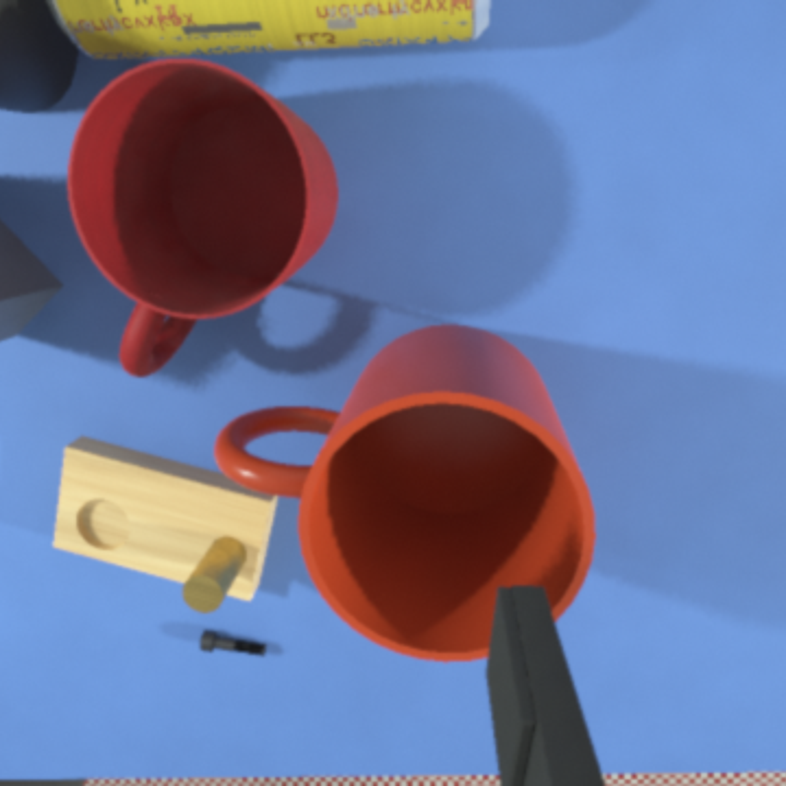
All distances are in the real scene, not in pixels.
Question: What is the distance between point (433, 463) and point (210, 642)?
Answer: About 0.13 metres

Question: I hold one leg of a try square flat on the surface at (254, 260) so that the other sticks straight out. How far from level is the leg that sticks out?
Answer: About 90°

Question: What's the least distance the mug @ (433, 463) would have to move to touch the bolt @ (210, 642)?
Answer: About 0.09 metres

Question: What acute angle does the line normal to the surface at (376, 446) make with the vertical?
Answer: About 0°

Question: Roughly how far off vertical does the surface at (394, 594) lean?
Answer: About 0°

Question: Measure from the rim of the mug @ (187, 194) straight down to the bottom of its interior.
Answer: About 0.07 metres

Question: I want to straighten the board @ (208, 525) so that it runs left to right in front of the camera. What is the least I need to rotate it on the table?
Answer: About 14°

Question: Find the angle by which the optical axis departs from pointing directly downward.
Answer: About 17°

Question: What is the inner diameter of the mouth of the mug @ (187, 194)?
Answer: About 0.07 metres

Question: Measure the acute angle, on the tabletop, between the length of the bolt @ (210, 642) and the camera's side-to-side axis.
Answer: About 7°

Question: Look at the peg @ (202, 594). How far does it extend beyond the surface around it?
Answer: About 0.03 metres

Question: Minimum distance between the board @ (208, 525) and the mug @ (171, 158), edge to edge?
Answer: About 0.05 metres

